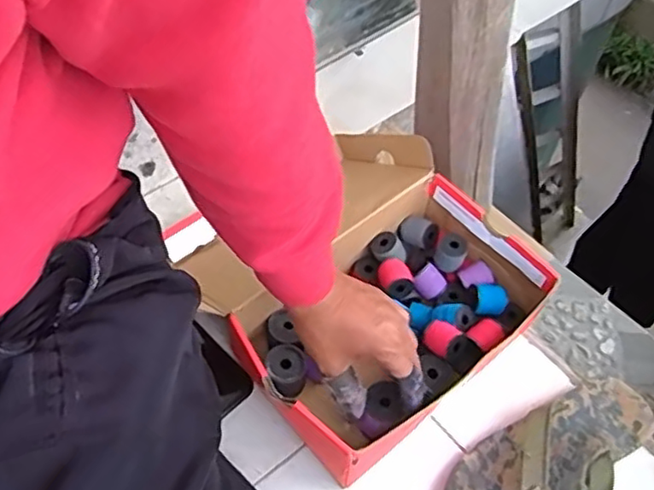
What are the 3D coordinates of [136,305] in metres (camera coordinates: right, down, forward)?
(-0.104, 0.033, 0.354)

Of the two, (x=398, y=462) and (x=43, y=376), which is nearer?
(x=43, y=376)

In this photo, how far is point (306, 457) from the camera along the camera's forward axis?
681 mm

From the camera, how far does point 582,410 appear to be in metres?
0.701

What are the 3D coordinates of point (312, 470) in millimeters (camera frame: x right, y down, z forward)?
(-15, 234, 674)

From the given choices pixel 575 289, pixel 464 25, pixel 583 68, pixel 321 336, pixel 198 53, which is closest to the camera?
pixel 198 53

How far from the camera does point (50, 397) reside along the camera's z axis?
0.299 metres

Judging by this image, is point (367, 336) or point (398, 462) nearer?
point (367, 336)

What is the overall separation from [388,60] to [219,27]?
0.855 m

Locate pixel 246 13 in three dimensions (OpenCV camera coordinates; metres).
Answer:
(-0.033, -0.095, 0.267)

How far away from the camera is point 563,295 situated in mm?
1018

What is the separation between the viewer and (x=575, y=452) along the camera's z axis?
672 mm

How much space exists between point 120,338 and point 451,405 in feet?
1.577

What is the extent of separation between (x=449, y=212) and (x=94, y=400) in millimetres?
561

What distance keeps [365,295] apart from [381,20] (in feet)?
1.912

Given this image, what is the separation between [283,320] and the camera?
2.346 feet

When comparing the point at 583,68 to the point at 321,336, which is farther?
the point at 583,68

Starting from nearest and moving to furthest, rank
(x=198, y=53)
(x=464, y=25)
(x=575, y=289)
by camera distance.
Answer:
(x=198, y=53) → (x=464, y=25) → (x=575, y=289)

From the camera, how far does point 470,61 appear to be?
2.562 ft

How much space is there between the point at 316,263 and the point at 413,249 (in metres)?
0.294

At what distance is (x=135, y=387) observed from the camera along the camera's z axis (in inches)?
12.18

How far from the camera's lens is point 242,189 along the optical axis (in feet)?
1.336

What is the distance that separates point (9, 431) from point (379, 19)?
88.4 centimetres
